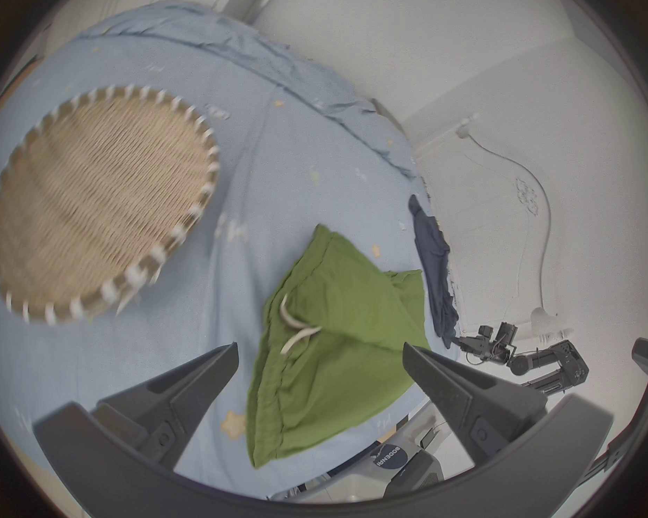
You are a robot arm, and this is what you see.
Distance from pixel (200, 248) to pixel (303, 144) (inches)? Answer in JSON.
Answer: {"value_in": 13.1}
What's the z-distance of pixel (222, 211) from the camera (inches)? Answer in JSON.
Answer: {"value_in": 8.5}
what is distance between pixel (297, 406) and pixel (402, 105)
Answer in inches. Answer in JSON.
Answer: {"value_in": 80.9}
